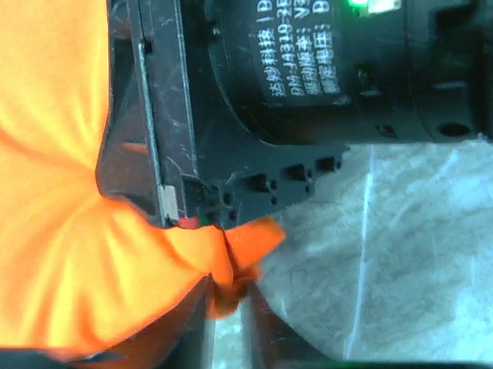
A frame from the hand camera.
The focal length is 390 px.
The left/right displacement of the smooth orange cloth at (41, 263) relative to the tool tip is 9 cm left.
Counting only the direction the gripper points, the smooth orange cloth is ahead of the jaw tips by 3 cm.
